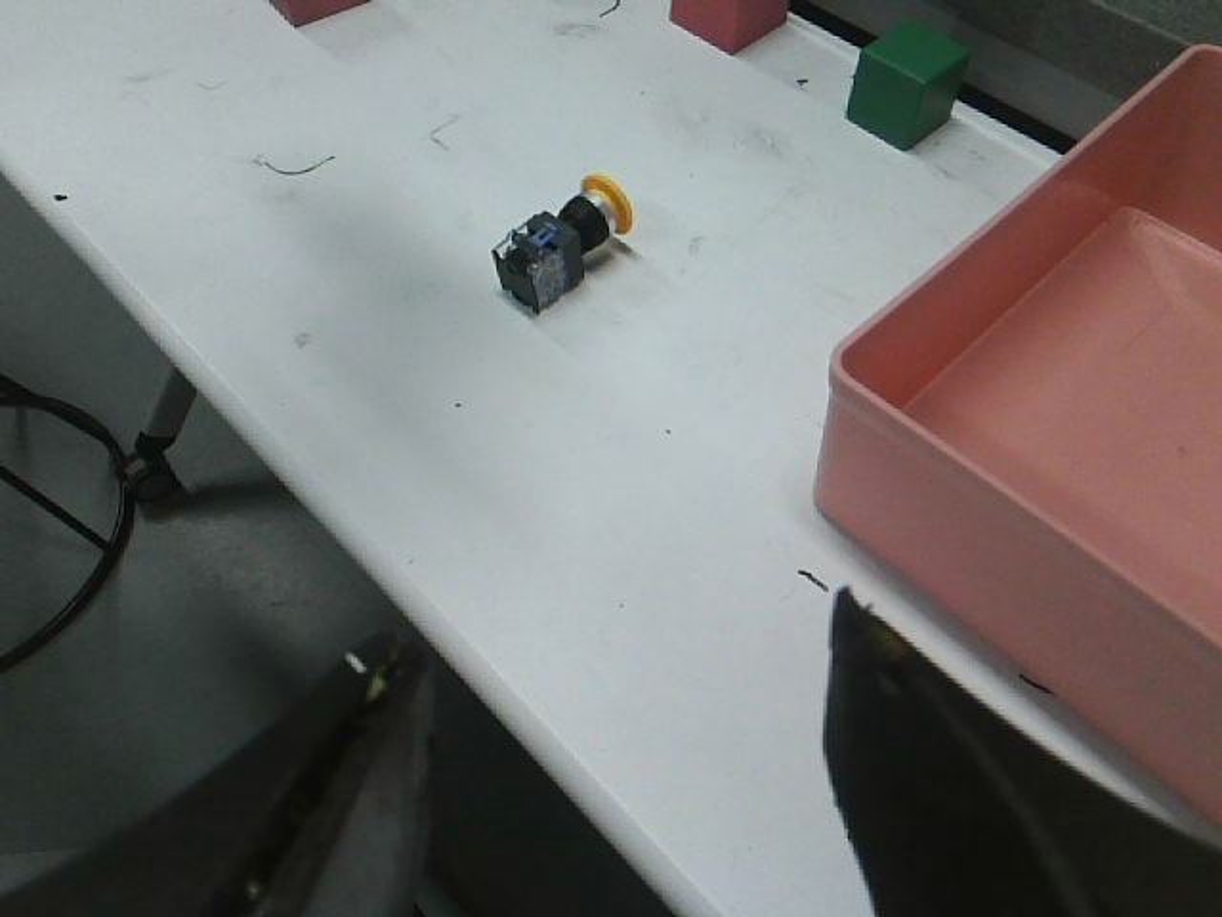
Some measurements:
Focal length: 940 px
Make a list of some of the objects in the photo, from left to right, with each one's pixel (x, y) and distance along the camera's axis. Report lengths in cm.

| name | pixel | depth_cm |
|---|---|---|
| green cube | [907, 81] | 55.7 |
| pink plastic bin | [1030, 432] | 45.9 |

